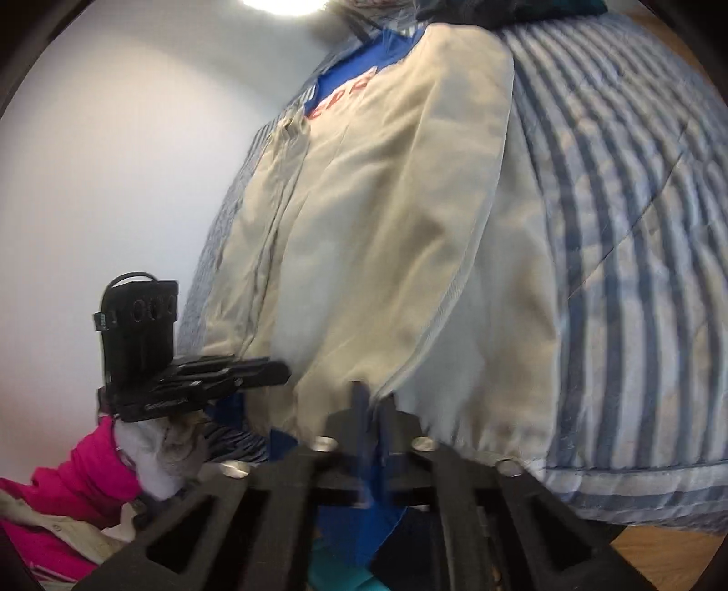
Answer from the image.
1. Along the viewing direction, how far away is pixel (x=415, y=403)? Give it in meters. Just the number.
0.137
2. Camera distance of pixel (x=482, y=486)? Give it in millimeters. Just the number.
63
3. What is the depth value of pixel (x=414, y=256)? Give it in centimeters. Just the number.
14.4
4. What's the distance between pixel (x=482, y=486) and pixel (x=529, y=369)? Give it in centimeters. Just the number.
7.4
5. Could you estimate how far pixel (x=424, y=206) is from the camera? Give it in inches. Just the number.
5.5
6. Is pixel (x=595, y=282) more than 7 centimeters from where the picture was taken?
Yes
